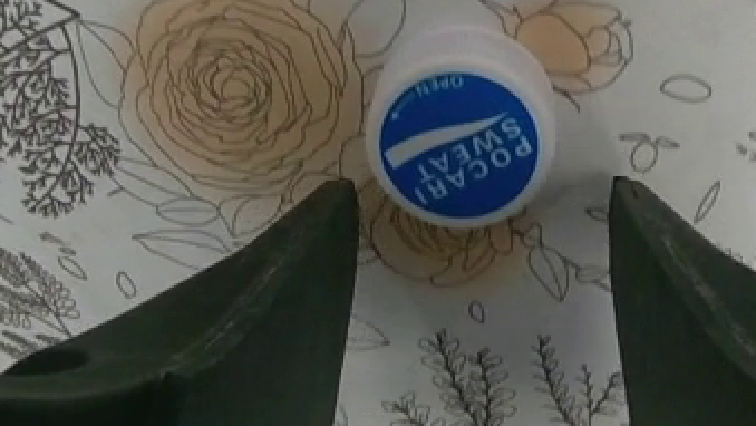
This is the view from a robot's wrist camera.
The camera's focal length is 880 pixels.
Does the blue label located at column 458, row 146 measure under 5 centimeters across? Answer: yes
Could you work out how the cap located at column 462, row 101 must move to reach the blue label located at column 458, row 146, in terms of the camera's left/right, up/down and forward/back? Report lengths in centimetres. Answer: 0.1 to the left; 0.7 down; 0.2 forward
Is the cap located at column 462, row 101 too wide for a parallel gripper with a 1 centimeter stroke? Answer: yes
